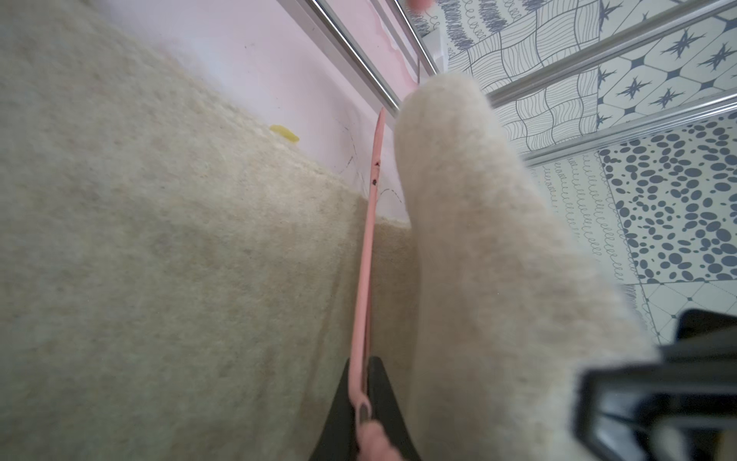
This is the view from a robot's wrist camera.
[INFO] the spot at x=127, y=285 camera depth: 8.7 centimeters
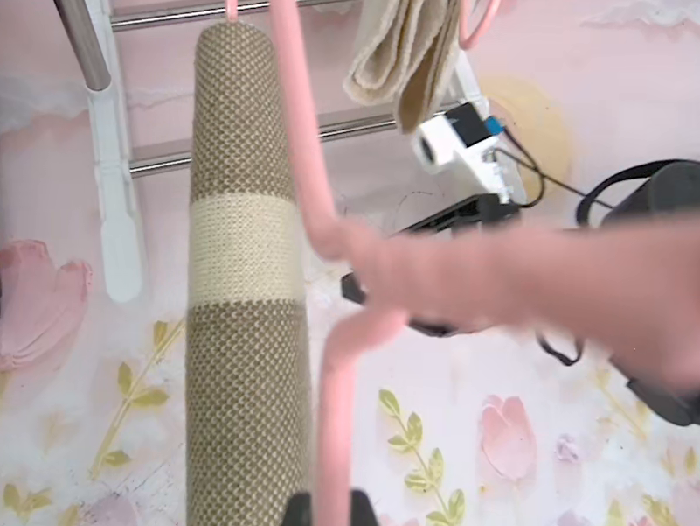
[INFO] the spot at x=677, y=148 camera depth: 68.3 centimeters
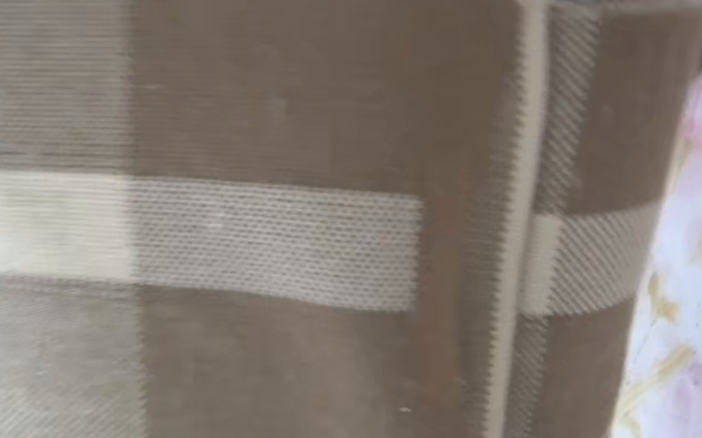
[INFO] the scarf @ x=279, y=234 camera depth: 15.1 centimeters
